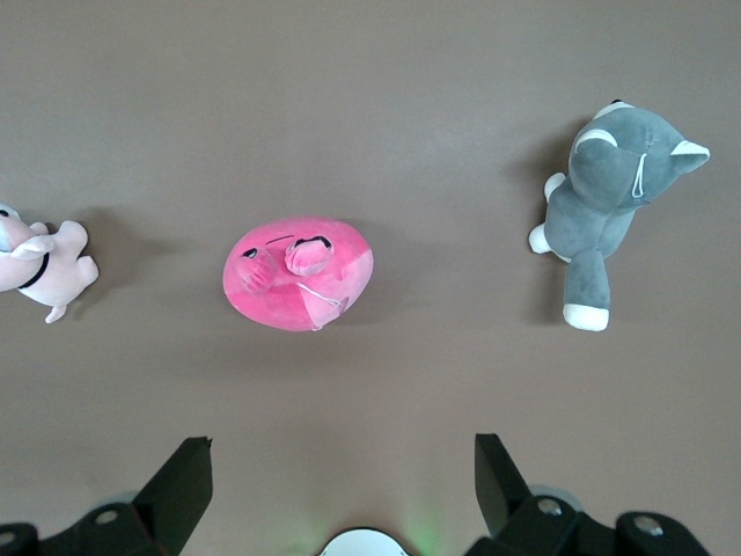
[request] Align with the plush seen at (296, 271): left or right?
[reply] Left
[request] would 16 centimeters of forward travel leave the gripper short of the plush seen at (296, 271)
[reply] Yep
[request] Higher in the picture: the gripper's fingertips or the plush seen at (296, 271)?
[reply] The plush seen at (296, 271)
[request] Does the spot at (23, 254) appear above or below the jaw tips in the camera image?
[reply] Above
